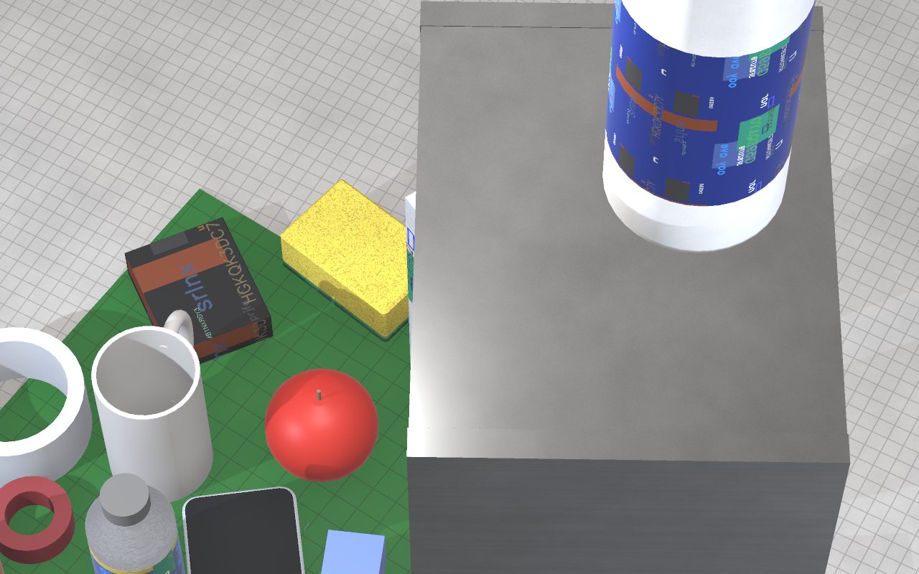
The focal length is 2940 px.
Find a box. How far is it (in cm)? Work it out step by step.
Pixel: (202, 288)
Edges: (172, 235), (226, 353)
Size in pixels = √((226 - 172)² + (353 - 235)²) = 130 px
True size ≈ 9.1 cm
Distance from the camera = focal length × true size / size in pixels = 2940 × 9.1 / 130 = 205.8 cm
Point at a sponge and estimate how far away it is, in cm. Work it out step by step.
Pixel: (352, 257)
Edges: (327, 299), (391, 215)
Size in pixels = √((391 - 327)² + (299 - 215)²) = 106 px
True size ≈ 7.2 cm
Distance from the camera = focal length × true size / size in pixels = 2940 × 7.2 / 106 = 199.7 cm
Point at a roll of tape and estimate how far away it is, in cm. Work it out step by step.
Pixel: (42, 540)
Edges: (37, 476), (37, 563)
Size in pixels = 563 - 476 = 87 px
True size ≈ 5.7 cm
Distance from the camera = focal length × true size / size in pixels = 2940 × 5.7 / 87 = 192.6 cm
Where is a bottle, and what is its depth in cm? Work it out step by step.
Pixel: (133, 529)
Edges: (86, 535), (174, 519)
Size in pixels = √((174 - 86)² + (535 - 519)²) = 89 px
True size ≈ 5.5 cm
Distance from the camera = focal length × true size / size in pixels = 2940 × 5.5 / 89 = 181.7 cm
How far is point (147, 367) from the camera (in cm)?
189.9
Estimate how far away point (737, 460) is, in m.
1.33
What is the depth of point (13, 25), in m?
2.13
